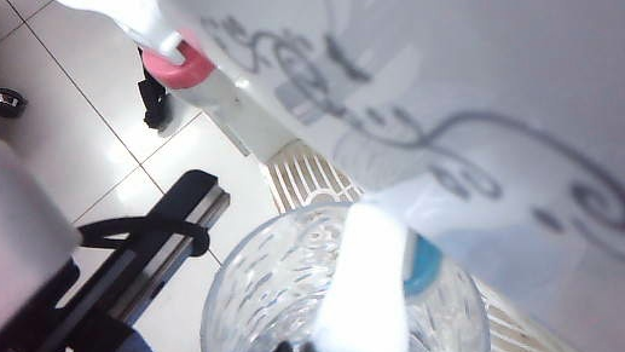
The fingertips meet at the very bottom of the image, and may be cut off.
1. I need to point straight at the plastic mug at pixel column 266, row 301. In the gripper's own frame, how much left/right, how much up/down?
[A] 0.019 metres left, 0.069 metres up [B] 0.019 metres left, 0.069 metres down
[B] 0.019 metres left, 0.069 metres down
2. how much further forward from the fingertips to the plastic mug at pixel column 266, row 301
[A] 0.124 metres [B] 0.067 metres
[B] 0.067 metres
